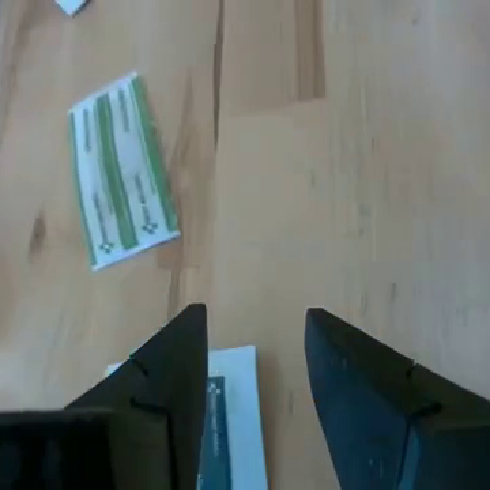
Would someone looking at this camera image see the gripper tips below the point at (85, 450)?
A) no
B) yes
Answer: A) no
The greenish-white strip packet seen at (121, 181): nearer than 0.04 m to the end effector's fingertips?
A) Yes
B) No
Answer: B) No
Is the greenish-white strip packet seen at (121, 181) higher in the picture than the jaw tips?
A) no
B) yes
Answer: B) yes
